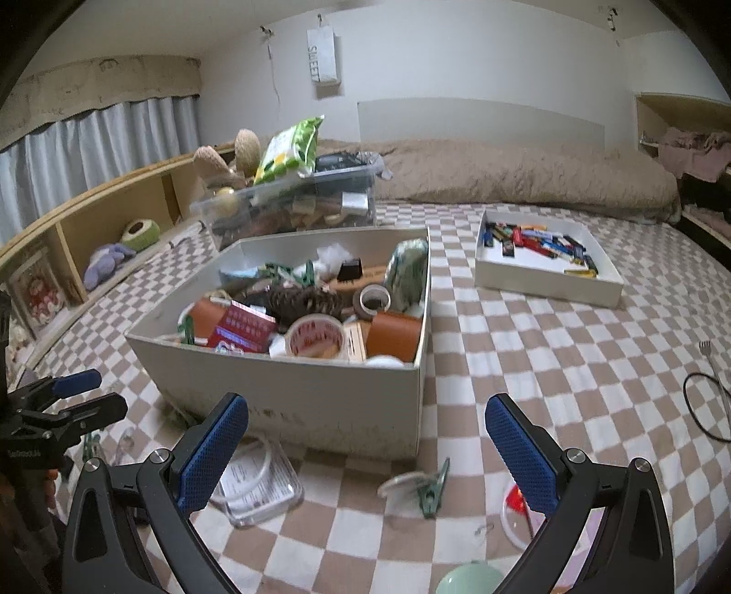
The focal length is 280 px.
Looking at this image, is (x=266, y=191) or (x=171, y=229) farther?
(x=171, y=229)

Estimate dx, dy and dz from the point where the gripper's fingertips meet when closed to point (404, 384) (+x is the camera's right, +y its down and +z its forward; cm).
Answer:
(1.9, 0.3, 2.7)

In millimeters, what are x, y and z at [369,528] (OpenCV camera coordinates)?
(1, 159, 165)

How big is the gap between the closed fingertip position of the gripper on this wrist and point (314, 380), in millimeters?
54

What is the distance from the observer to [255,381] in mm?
186

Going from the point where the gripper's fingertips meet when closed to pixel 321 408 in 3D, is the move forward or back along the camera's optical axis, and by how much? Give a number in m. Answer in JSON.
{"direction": "forward", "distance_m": 0.057}

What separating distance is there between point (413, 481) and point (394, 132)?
1228 mm

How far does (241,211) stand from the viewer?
0.454m

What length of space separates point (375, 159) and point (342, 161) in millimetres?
65

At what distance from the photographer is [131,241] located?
0.685 m

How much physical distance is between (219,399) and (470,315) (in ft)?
1.063

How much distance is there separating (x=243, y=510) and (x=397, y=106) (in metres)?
1.310

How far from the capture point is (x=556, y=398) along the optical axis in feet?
0.769

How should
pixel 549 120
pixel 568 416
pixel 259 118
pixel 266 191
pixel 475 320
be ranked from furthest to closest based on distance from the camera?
pixel 259 118 → pixel 549 120 → pixel 266 191 → pixel 475 320 → pixel 568 416

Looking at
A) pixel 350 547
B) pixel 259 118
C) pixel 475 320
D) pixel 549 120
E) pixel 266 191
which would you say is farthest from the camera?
pixel 259 118

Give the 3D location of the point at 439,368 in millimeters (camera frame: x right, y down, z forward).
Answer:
(78, 59, 299)

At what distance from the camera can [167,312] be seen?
284 millimetres

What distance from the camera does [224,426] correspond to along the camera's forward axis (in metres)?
0.084

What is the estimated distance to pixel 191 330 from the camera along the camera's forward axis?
25.2cm

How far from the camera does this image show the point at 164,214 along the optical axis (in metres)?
0.953

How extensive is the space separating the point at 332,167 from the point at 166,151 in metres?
1.125

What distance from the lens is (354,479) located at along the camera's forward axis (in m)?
0.203

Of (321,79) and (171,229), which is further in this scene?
(171,229)

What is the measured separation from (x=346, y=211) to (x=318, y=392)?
0.376 meters

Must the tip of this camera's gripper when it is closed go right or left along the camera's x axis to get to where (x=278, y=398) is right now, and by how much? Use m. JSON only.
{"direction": "left", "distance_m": 0.066}

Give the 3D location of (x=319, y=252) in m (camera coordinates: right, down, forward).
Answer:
(-0.067, -0.084, 0.374)
